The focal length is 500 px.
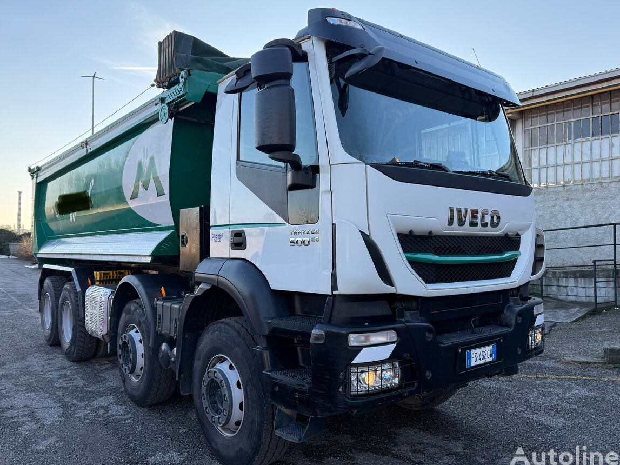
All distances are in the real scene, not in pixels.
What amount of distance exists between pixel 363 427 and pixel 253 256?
178cm

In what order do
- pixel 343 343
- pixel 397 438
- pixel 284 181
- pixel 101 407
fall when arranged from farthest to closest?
pixel 101 407
pixel 397 438
pixel 284 181
pixel 343 343

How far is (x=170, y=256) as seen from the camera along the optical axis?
4621mm

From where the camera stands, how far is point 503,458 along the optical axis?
11.3 ft

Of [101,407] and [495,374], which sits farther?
[101,407]

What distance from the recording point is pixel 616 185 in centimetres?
949

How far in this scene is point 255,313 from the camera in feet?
10.1

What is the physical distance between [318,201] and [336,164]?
0.78 feet

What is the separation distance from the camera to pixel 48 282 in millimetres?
7895

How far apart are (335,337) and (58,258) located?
655 centimetres

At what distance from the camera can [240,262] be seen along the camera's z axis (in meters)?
3.42

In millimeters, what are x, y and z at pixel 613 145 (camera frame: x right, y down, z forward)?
(5735, -1649, 9578)

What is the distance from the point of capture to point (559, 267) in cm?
1012

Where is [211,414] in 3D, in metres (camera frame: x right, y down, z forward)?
(-0.68, 1.26, 3.46)

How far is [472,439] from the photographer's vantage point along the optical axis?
3790mm

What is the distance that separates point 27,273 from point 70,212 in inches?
758

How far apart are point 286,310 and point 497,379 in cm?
329

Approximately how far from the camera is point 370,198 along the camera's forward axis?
8.98 feet

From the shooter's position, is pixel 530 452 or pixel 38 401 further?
pixel 38 401

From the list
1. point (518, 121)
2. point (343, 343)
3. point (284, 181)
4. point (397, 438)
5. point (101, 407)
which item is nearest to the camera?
point (343, 343)

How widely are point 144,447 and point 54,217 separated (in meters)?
5.80

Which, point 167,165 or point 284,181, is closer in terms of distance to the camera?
point 284,181

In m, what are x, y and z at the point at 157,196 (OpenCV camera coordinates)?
(-1.45, -0.34, 4.72)
